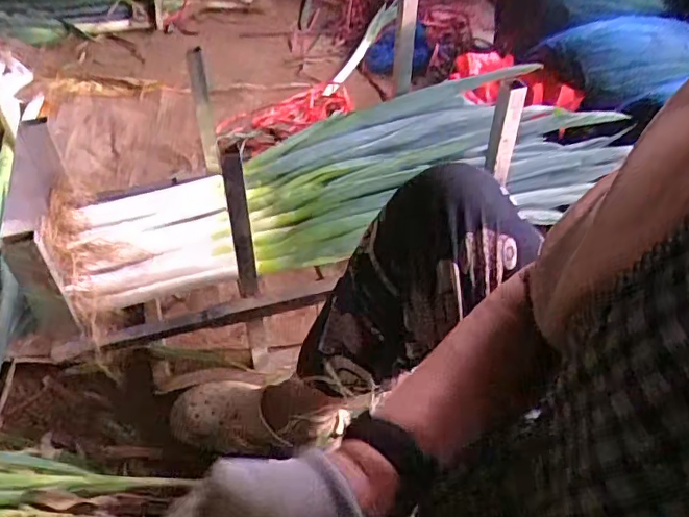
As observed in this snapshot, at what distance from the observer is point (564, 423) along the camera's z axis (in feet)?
0.99

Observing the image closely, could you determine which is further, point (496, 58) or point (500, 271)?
point (496, 58)

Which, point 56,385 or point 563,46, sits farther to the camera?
point 563,46

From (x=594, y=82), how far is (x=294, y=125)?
2.299 feet

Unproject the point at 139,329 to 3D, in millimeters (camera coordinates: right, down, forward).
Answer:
(-272, 95, 767)

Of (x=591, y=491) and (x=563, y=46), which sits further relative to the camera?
(x=563, y=46)

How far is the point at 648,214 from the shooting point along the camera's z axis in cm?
27.9

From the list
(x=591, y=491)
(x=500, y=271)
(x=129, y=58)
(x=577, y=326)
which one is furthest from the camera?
(x=129, y=58)

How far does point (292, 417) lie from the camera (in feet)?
2.64

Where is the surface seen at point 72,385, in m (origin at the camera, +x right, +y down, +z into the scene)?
(-0.441, 0.205, 0.940)

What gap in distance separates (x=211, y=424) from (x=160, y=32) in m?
1.28

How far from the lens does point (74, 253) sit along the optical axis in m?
0.83

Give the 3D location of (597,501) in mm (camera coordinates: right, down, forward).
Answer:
(116, 112, 265)

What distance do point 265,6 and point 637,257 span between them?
1713 mm

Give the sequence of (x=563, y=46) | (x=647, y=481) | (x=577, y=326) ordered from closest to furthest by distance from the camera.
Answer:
(x=647, y=481)
(x=577, y=326)
(x=563, y=46)

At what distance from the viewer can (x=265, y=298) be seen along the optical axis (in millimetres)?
810

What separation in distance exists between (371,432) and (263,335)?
637 mm

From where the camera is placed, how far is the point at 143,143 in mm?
1459

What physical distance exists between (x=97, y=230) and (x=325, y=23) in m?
1.20

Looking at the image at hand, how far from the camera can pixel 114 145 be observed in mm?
1430

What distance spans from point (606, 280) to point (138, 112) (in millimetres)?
1349

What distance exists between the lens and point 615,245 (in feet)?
0.97

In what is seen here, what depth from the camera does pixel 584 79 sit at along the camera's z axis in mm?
1214
